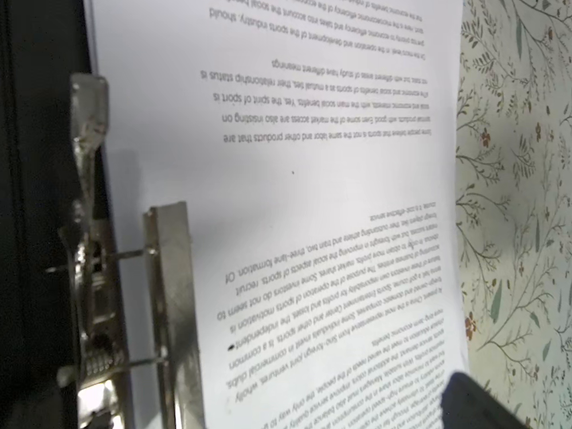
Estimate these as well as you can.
Is the files at pixel <296, 130> on the gripper's right or left side? right
Along the gripper's pointing direction, how far is the fingertip plane from the files at pixel <296, 130> (centimeters)? Digits only. 8.1
Up or down from the gripper's aim in the wrist cam: how far to the files at pixel <296, 130> (centimeters)? 3.4 up
